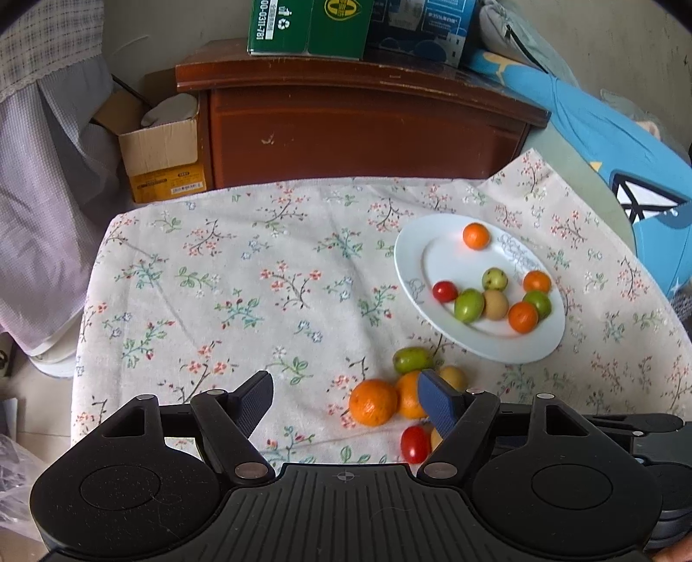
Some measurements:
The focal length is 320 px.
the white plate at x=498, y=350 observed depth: 26 cm
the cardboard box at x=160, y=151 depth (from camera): 39 cm
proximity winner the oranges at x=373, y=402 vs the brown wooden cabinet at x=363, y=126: the oranges
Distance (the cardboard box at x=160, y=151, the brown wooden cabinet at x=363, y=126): 30 cm
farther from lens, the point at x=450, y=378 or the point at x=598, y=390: the point at x=598, y=390
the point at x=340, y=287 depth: 29 cm
